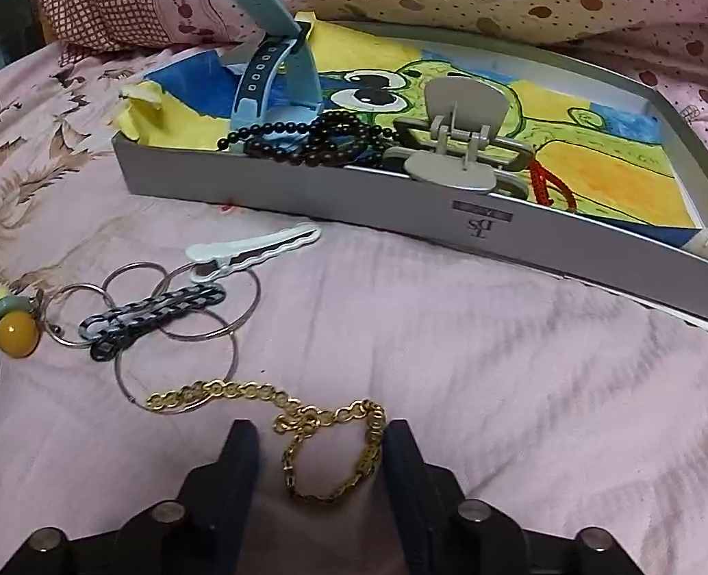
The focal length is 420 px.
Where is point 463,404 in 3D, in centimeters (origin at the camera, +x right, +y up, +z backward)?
(3.4, -3.5, -12.2)

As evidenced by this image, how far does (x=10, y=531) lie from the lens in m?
0.08

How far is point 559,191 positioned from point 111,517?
0.791 feet

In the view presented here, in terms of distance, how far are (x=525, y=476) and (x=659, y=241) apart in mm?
105

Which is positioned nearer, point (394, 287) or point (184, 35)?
point (394, 287)

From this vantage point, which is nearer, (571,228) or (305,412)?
(305,412)

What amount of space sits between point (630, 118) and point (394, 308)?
299mm

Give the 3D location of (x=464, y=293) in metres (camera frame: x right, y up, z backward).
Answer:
(0.042, -0.002, -0.156)

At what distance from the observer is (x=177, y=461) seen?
4.17 inches

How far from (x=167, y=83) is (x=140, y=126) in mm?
42

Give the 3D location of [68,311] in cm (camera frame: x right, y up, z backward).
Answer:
(-11.3, -0.7, -14.0)

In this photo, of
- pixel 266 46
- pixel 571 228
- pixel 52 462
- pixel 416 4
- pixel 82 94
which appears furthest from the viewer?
pixel 82 94

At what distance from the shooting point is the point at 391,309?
0.15m

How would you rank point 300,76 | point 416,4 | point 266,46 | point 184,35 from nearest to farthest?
point 266,46
point 300,76
point 416,4
point 184,35

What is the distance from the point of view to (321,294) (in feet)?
0.50

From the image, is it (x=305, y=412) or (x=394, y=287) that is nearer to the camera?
(x=305, y=412)

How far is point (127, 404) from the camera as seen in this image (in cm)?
11.7

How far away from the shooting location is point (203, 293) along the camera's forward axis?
0.15m

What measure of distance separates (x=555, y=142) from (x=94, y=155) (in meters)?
0.30

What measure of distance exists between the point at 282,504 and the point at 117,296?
10.4 cm

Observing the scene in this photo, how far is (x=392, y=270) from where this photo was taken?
0.16m

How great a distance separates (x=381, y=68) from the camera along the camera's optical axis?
31.6 cm

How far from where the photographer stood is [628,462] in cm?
10.6
